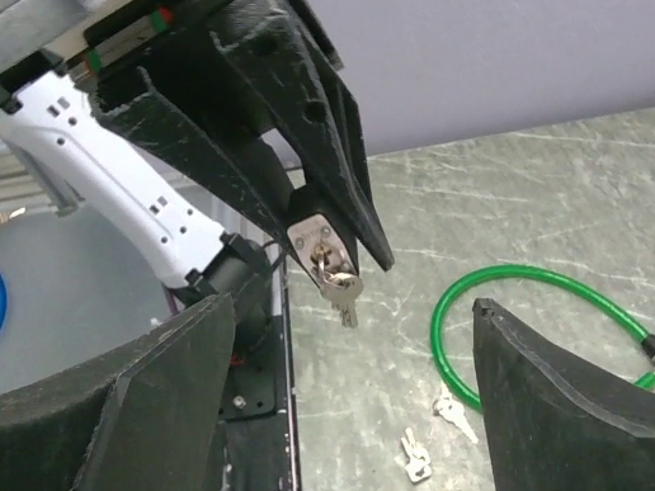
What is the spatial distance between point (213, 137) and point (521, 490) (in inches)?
5.64

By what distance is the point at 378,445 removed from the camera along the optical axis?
0.530 metres

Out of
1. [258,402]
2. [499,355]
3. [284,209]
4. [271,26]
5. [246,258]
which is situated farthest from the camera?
[258,402]

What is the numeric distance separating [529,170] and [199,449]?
2.231 ft

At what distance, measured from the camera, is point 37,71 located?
1.402 feet

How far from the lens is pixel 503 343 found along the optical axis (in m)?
0.109

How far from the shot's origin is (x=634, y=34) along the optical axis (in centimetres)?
70.4

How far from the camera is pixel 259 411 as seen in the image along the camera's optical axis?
22.21 inches

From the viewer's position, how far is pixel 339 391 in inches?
22.45

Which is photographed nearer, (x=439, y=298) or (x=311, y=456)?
(x=311, y=456)

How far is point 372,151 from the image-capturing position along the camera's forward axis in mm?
809

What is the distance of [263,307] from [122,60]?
49.3cm

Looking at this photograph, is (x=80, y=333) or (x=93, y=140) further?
(x=80, y=333)

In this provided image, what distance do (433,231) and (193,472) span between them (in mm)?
585

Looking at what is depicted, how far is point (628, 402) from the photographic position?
0.075 metres

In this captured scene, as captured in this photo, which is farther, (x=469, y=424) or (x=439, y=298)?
(x=439, y=298)

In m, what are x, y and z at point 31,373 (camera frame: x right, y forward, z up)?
(-0.331, 0.642, -0.143)

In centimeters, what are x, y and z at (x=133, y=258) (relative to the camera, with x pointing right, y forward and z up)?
(-24.6, 72.5, -1.6)

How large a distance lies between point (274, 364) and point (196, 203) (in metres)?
0.265

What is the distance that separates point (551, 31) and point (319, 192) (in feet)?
2.037

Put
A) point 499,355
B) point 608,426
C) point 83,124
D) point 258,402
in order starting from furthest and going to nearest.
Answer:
point 258,402 > point 83,124 > point 499,355 > point 608,426

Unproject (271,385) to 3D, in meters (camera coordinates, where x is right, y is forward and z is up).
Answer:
(-0.058, 0.580, -0.145)

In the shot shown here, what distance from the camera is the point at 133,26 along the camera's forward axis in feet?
0.549
